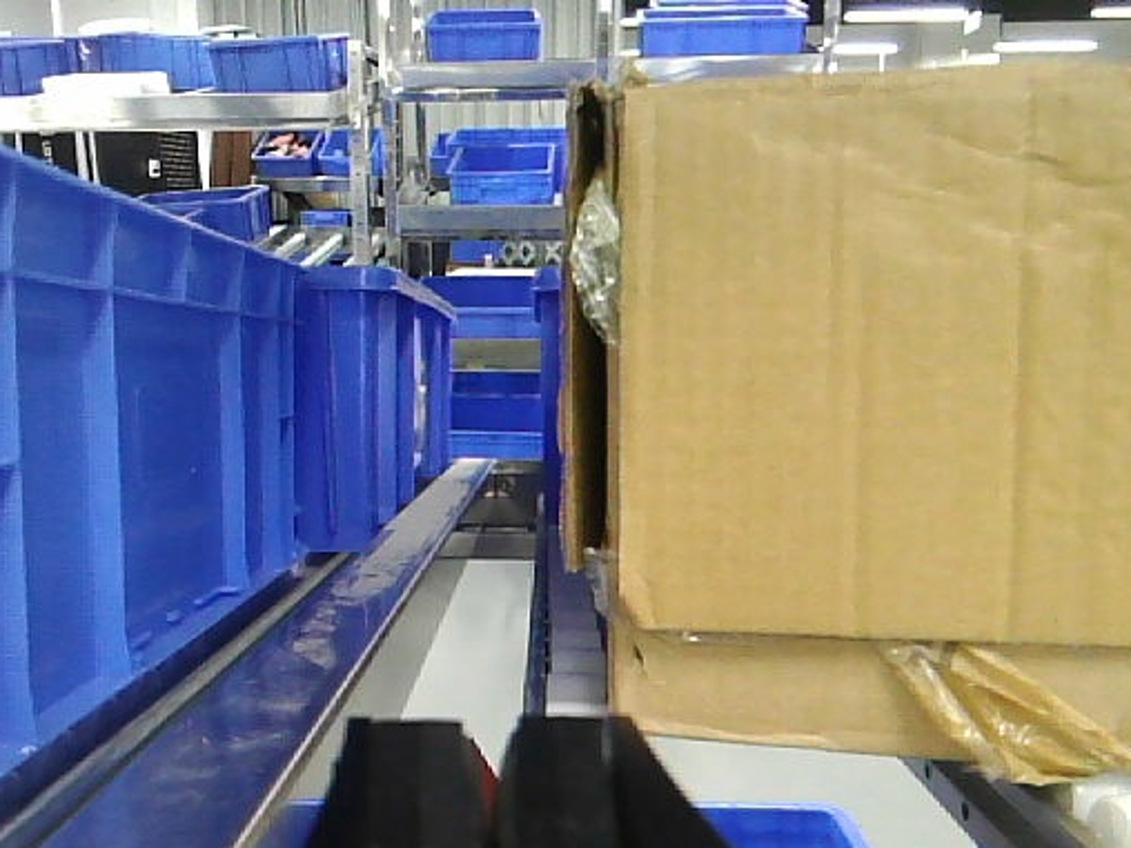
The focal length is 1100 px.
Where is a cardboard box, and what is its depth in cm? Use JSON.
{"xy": [891, 410], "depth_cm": 30.5}
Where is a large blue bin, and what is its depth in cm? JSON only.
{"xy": [34, 368], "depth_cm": 30.3}
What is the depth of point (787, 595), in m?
0.316
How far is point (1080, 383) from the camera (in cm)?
29.6
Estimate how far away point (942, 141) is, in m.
0.296
